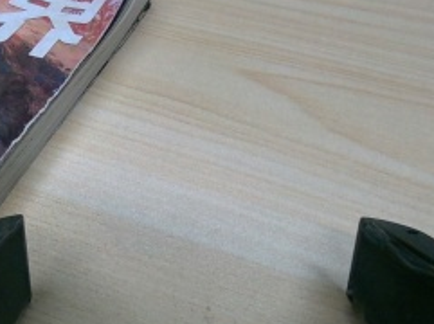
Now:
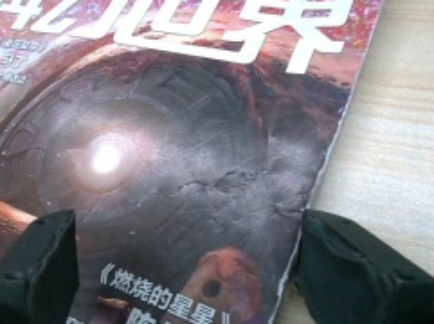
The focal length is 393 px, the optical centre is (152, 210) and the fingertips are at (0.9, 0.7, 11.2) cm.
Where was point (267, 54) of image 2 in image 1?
[19, 37]
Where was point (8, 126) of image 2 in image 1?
out of view
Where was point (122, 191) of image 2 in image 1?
out of view
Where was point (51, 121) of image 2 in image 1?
out of view
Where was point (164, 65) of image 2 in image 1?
out of view
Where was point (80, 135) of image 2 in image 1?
out of view
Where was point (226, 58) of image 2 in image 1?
out of view
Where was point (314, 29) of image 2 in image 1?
[66, 23]
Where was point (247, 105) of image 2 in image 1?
out of view
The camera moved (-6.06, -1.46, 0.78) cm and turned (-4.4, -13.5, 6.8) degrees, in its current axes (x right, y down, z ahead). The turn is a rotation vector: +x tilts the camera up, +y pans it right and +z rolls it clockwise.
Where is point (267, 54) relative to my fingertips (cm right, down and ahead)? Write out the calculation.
In image 1: (19, 37)
Lens distortion: small
Without the rotation = (19, 37) rotated by (4.4, 13.5, -6.8) degrees = (93, 22)
Shift in x = 93 − 267 = -174 px
Pixels from centre = 93 − 152 = -59 px
Depth = (focal length × move right − pixels from centre × move ahead) ÷ shift = (393 × (-6.06) − (-59) × 0.78) ÷ (-174) = (-2381.58 − (-46.02)) ÷ (-174) = -2335.56 ÷ (-174) = 13.4 cm
Right of the camera = (x − centre x) × depth ÷ focal length = (267 − 152) × 13.4 ÷ 393 = 3.9 cm
Down from the camera = (y − centre y) × depth ÷ focal length = (54 − 210) × 13.4 ÷ 393 = -5.3 cm
From the fingertips = (right, down, depth) − fingertips = (3.9, -5.3, 13.4) − (0.9, 0.7, 11.2) = (3.0, -6.0, 2.2) cm
If I closed now, would that point be between the fingertips? no
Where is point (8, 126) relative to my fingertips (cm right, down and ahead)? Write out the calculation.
In image 1: out of view, so can't triangulate
Depth ≈ 15.3 cm
Right of the camera = (x − centre x) × depth ÷ focal length = (8 − 152) × 15.3 ÷ 393 = -5.6 cm
Down from the camera = (y − centre y) × depth ÷ focal length = (126 − 210) × 15.3 ÷ 393 = -3.3 cm
From the fingertips = (right, down, depth) − fingertips = (-5.6, -3.3, 15.3) − (0.9, 0.7, 11.2) = (-6.5, -4.0, 4.1) cm
If I closed now, would that point be between the fingertips? no
